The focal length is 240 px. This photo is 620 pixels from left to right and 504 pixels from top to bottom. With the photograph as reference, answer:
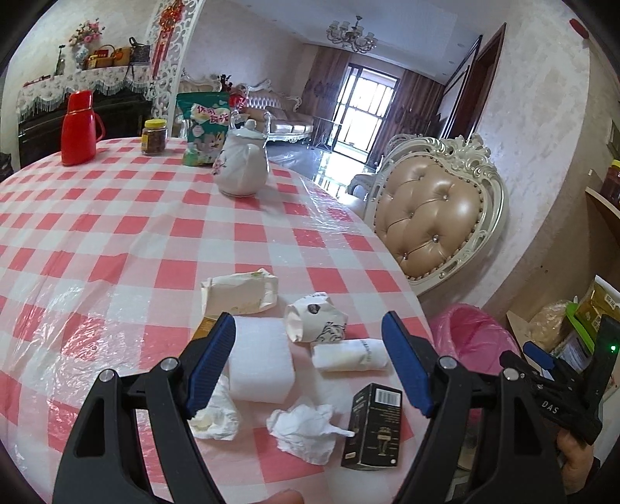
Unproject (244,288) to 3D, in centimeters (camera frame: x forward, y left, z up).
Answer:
(25.6, 7.2, -3.7)

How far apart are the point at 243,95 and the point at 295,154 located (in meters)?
1.510

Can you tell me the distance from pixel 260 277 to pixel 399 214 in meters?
0.612

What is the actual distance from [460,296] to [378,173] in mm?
562

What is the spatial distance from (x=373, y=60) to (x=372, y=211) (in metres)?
5.165

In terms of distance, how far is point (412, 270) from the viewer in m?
0.695

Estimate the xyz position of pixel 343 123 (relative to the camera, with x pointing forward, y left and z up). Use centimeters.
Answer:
(501.7, -81.7, 311.6)

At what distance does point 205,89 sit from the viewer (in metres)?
2.579

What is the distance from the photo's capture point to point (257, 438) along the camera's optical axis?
16.4 cm

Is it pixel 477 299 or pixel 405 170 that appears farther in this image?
pixel 405 170

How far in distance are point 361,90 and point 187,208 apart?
564.4 cm

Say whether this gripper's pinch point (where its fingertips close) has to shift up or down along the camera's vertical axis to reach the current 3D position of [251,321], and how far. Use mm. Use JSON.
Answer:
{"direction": "down", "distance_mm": 24}

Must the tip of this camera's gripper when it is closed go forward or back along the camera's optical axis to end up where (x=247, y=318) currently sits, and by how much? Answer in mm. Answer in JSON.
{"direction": "forward", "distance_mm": 71}

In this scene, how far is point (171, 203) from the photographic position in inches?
16.25

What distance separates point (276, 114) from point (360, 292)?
4.799 metres

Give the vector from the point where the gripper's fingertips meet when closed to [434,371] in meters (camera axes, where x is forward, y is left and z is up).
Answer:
(-0.061, -0.045, -0.007)

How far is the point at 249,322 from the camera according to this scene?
0.652 ft

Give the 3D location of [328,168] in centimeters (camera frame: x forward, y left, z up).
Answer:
(416.5, -35.4, 158.9)

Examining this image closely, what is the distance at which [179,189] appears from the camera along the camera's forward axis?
464mm

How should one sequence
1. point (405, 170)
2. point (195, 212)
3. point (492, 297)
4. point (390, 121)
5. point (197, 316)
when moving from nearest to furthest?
point (197, 316)
point (195, 212)
point (492, 297)
point (405, 170)
point (390, 121)

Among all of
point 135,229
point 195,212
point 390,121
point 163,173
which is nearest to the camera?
point 135,229

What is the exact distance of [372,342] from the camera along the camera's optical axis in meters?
0.258

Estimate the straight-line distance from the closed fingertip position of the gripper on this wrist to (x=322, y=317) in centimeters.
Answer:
12.2

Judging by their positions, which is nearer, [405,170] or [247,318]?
[247,318]

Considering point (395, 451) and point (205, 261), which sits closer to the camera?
point (395, 451)

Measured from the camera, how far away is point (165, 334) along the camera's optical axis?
21.6cm

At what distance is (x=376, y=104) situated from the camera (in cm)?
448.5
